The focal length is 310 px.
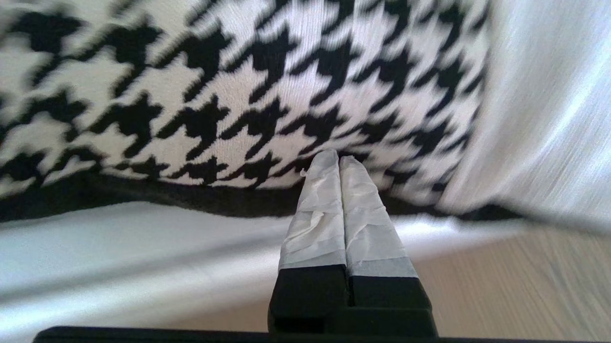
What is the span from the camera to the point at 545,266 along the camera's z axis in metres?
0.352

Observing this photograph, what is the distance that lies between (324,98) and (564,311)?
0.394m

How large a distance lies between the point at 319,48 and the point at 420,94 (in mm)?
52

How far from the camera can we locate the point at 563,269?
1.166 ft

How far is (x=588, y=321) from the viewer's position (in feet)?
1.135

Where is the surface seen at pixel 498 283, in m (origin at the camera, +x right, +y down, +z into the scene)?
(0.208, 0.116, 0.336)

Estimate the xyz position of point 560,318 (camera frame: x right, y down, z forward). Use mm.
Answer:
(280, 157, 340)

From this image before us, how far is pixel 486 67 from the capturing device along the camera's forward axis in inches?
5.54

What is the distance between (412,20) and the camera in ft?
0.422

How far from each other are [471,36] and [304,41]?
0.075m

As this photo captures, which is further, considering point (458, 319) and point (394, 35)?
point (458, 319)

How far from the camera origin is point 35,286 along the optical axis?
189mm

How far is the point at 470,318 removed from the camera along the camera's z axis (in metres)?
0.320

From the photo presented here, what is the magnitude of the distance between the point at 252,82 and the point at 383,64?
5.7 centimetres

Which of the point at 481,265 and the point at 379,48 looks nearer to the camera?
the point at 379,48

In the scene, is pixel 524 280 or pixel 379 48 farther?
pixel 524 280

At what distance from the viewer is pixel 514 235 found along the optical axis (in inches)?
13.91

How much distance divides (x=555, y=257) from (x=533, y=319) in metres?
0.077

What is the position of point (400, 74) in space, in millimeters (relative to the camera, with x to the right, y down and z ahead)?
(42, -45, 138)

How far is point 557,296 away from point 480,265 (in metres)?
0.100

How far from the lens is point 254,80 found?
127 millimetres
